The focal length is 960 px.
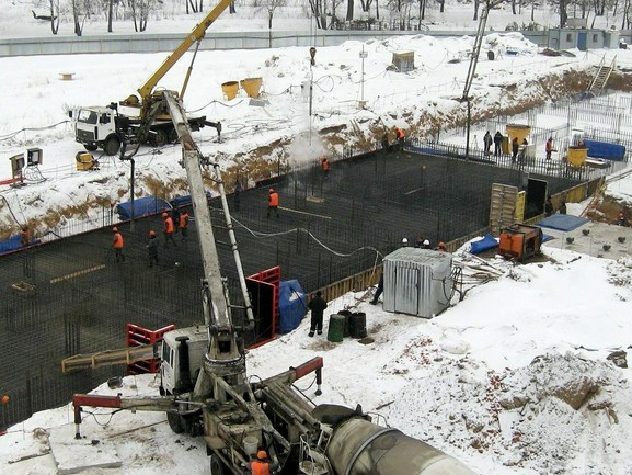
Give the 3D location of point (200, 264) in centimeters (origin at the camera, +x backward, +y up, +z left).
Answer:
(-2768, -79, 333)

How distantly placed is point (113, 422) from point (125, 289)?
7433 millimetres

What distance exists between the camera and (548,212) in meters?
33.3

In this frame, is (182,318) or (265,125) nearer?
(182,318)

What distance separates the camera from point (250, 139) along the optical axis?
3966 centimetres

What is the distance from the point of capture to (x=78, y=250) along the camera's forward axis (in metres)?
28.8

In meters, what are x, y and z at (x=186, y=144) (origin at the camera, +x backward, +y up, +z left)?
(-18.74, 1.83, 2.54)

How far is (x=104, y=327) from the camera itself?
23.1 m

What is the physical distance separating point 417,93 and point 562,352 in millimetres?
32823

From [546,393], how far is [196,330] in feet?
21.0

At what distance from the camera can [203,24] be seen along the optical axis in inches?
1347

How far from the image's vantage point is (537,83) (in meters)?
53.6

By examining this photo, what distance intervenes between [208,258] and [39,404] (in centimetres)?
511

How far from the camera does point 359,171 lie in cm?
3849

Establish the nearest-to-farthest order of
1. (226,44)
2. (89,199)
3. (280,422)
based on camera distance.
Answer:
(280,422) → (89,199) → (226,44)

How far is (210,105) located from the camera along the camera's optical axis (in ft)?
152

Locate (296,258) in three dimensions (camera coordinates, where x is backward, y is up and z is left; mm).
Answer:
(-28330, -613, 585)

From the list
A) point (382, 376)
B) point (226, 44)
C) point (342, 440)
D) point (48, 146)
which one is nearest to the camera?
point (342, 440)

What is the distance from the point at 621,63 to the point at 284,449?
164ft

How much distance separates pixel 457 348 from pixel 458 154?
861 inches

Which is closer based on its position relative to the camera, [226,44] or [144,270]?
[144,270]

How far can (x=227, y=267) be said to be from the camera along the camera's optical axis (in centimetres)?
2715

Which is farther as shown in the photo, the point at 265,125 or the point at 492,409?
the point at 265,125
